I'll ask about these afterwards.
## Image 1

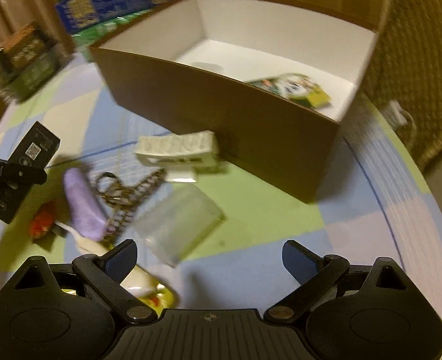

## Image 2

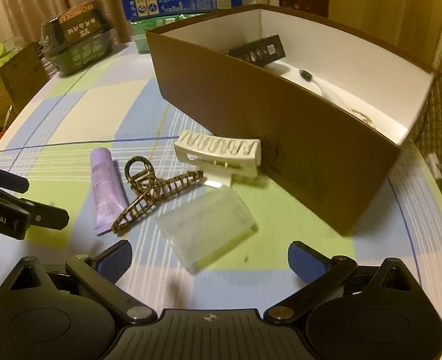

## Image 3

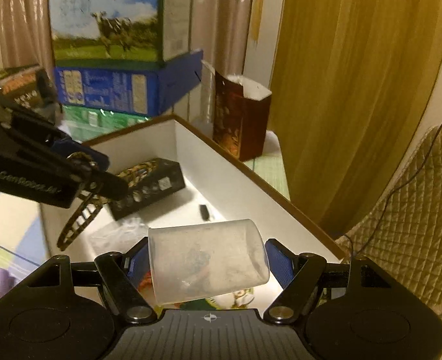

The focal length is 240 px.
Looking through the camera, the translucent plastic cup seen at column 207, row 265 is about 12.7 centimeters away.
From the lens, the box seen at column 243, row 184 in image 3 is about 31.5 centimeters away.
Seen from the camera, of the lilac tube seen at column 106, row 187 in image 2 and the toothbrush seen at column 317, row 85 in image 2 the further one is the toothbrush.
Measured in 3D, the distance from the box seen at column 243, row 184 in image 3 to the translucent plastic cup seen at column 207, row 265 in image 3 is 19.6 centimeters.
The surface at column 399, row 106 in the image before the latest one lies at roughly 28.7 centimeters from the camera.
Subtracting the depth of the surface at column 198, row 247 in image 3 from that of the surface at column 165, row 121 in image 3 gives 26.3 centimeters.
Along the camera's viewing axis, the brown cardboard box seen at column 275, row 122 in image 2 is 20.2 centimeters out.
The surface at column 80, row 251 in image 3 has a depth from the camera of 30.4 centimeters.
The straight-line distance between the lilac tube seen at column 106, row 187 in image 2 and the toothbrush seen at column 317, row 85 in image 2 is 36.5 centimeters.
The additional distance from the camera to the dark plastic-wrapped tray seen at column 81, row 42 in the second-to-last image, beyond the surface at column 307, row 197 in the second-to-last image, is 24.1 centimeters.
